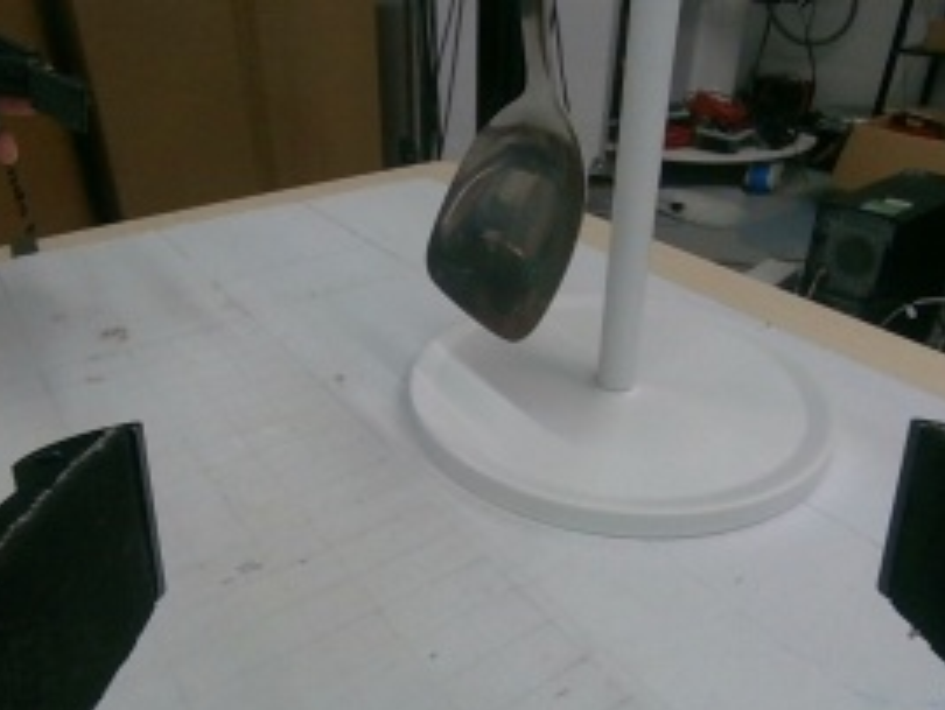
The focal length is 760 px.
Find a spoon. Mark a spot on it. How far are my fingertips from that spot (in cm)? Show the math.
Where the fingertips would meet: at (497, 463), depth ~ 11.2 cm
Spoon: at (502, 243), depth ~ 30.4 cm
Forward = object depth - fingertip depth = 30.4 - 11.2 = 19.2 cm
Right of the fingertips ~ 1.7 cm
Down from the fingertips ~ -7.7 cm
Distance = sqrt(forward**2 + right**2 + down**2) = sqrt(19.2**2 + 1.7**2 + (-7.7)**2) = 20.8 cm
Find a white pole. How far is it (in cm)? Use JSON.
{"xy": [642, 166], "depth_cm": 32.3}
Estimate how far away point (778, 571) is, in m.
0.287
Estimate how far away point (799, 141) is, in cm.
339.1
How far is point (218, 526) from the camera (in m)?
0.318
